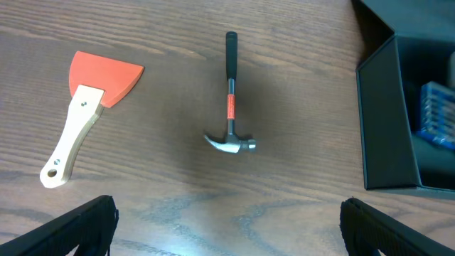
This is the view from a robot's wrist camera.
Q: Which image half, left or right, should the arm drop a lid in so it shares a side with the orange scraper?
A: Left
Q: With the camera turning rightward, would whatever is at the centre of the current view leave the shot later or earlier than the orange scraper?
A: Later
